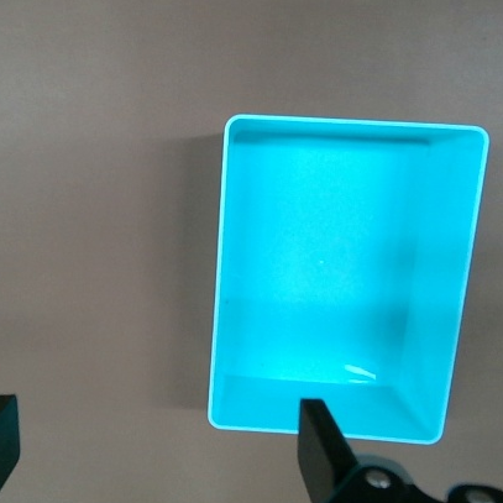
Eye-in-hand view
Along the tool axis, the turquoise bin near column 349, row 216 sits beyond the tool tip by 38.6 centimeters.
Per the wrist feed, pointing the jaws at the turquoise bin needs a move up.
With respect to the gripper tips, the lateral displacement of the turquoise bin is 19.0 centimeters to the right.
